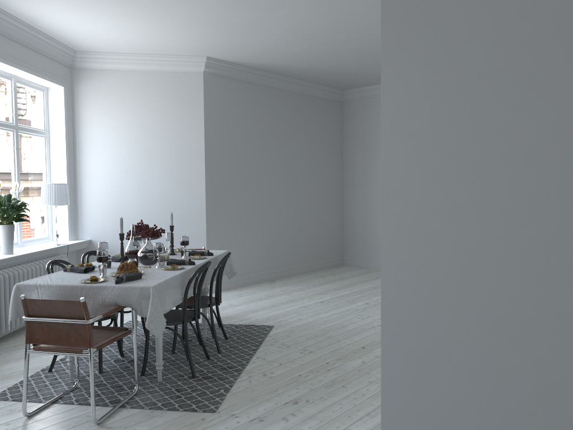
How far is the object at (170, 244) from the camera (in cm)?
522.4
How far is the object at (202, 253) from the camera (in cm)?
501.2
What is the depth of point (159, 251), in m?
4.183
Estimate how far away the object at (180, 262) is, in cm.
441.3
